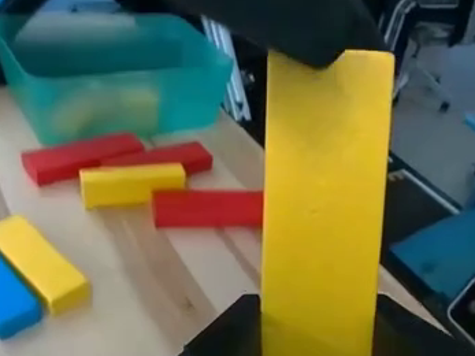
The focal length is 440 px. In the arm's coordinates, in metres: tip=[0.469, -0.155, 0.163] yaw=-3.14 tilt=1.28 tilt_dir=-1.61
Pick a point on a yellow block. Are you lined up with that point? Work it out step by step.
Yellow block: at (326, 219)
Where the gripper would land, going straight down: (313, 312)
Gap right in the image ≈ -0.004 m
Gap up in the image ≈ -0.004 m
Image right, in the arm's axes = (cos(yaw), sin(yaw)) = (cos(-3.14), sin(-3.14)) = (-1.000, -0.002)
Image up, in the arm's axes = (-sin(yaw), cos(yaw)) = (0.002, -1.000)
Move = gap right * image right + gap up * image up = -0.004 * (-1.000, -0.002) + (-0.004) * (0.002, -1.000) = (0.004, 0.004) m
New position = tip + move = (0.469, -0.155) + (0.004, 0.004) = (0.473, -0.151) m
Length of the move = sqrt(0.004^2 + 0.004^2) = 0.006 m
Lined up (within 0.02 m)? 0.006 < 0.02, so yes
